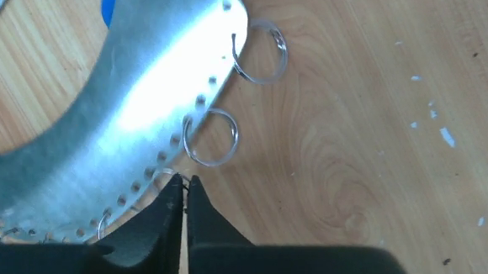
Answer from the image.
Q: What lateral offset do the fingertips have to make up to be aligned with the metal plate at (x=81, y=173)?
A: 5.0 cm to the left, more or less.
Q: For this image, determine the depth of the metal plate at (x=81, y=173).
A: Depth: 16.8 cm.
